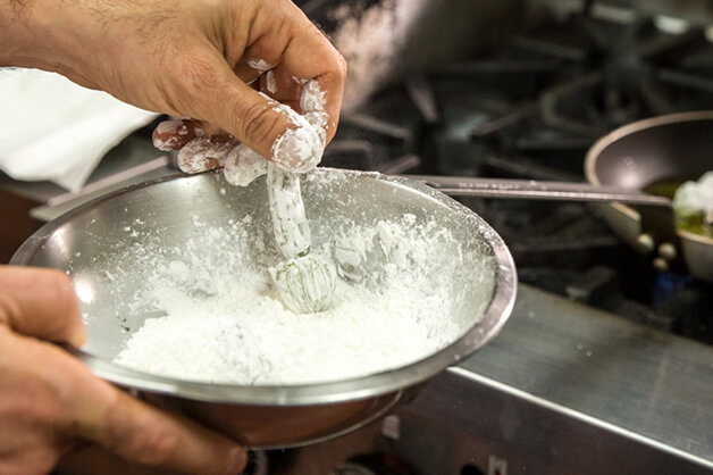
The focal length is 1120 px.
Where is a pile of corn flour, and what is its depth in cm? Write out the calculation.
Pixel: (278, 338)
Edges: (128, 310), (466, 290)
Span in the image = √((466 − 128)² + (310 − 290)²) = 339 px
Physical span ≈ 20.3 cm
Distance = focal length × physical span / span in the image = 1120 × 20.3 / 339 = 67.1 cm
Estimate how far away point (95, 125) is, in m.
0.95
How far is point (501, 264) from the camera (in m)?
0.60
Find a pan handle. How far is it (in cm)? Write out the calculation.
Pixel: (579, 193)
Edges: (402, 175), (674, 223)
Span in the image = √((674 − 402)² + (223 − 175)²) = 276 px
Physical span ≈ 18.6 cm
Distance = focal length × physical span / span in the image = 1120 × 18.6 / 276 = 75.5 cm
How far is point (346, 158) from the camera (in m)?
0.92
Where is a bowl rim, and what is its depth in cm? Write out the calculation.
Pixel: (310, 389)
Edges: (10, 263), (511, 310)
Span in the image = √((511 − 10)² + (310 − 263)²) = 503 px
Physical span ≈ 23.9 cm
Distance = focal length × physical span / span in the image = 1120 × 23.9 / 503 = 53.2 cm
